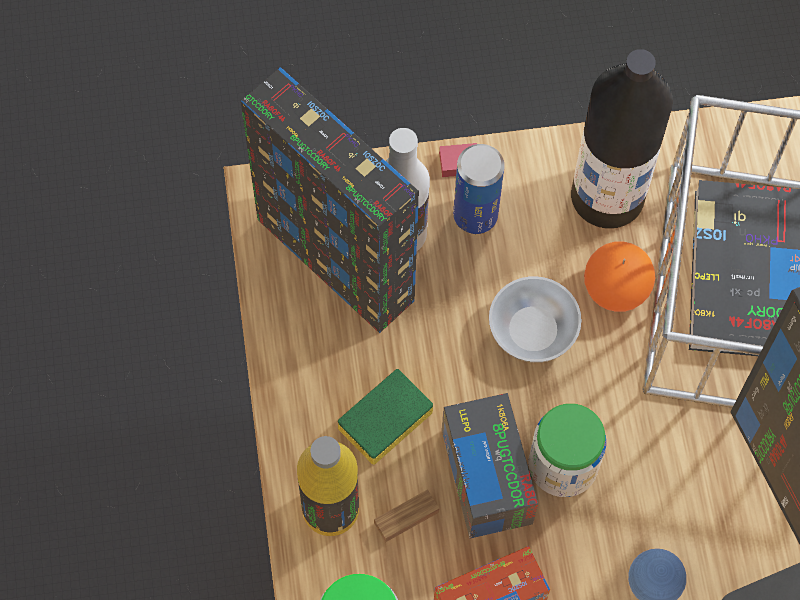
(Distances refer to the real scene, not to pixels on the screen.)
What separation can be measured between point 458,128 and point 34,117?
700 millimetres

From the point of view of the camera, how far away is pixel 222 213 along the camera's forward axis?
303.7 cm

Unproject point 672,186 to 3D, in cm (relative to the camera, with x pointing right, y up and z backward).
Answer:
(31.6, 13.2, -218.1)

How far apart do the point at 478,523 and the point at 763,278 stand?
44.8 cm

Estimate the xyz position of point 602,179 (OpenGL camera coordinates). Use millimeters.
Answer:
(227, 135, -2107)

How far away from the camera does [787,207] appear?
219.2 centimetres

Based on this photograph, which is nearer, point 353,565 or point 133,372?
point 353,565

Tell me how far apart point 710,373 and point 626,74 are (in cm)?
38.8

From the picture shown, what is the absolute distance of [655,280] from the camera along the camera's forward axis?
7.178 ft

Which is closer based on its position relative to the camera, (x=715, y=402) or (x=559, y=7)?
(x=715, y=402)

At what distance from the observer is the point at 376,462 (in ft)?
6.869

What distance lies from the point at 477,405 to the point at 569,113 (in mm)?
1170

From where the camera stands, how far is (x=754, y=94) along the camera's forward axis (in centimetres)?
313.1

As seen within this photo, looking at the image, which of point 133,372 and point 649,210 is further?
point 133,372

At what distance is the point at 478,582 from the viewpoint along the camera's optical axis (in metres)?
1.985

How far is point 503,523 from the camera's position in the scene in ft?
6.690

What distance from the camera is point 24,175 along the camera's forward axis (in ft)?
10.043

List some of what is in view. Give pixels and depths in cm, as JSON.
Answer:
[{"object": "jar", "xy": [567, 450], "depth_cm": 199.6}, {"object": "block", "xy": [406, 515], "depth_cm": 205.8}]
